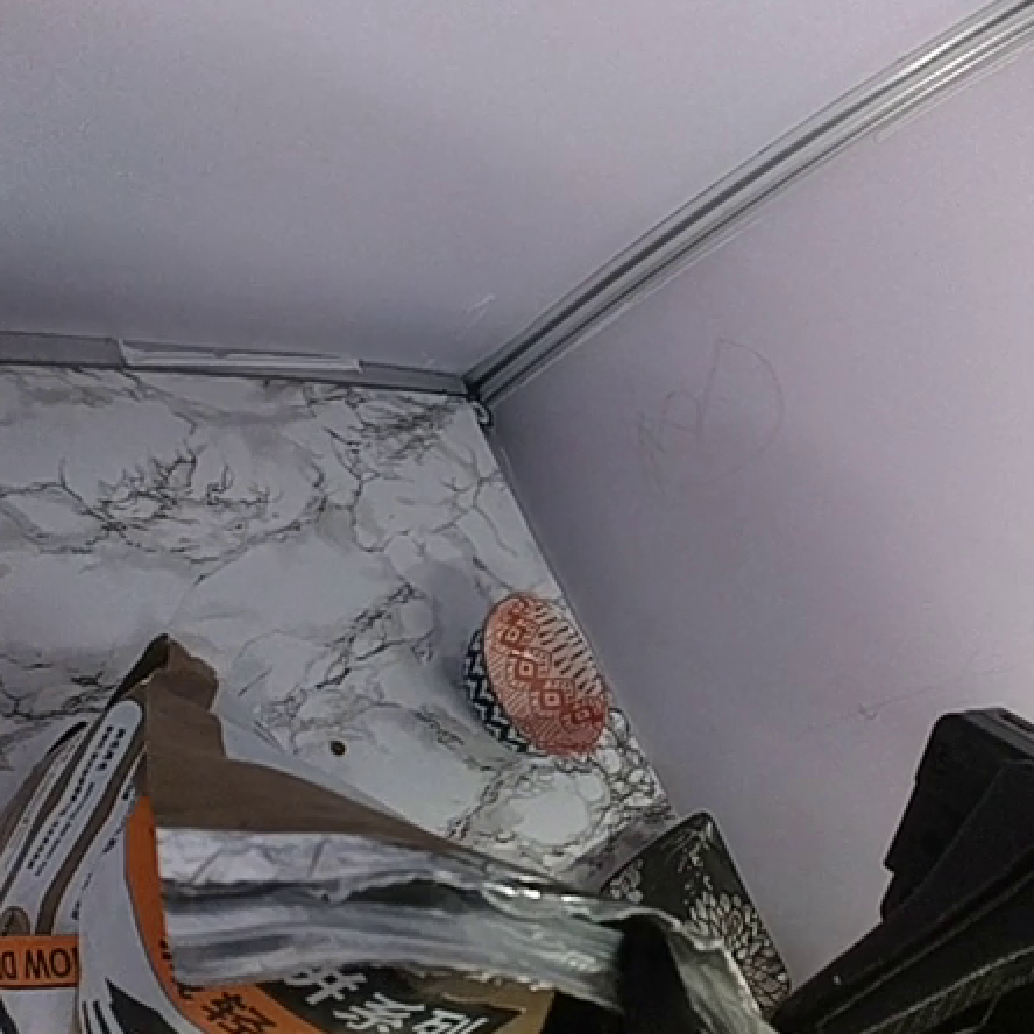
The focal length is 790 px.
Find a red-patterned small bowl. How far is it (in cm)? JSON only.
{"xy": [536, 688], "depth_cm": 57.6}
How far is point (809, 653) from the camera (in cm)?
67.1
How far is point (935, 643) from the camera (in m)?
0.620
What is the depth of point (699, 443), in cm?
70.3
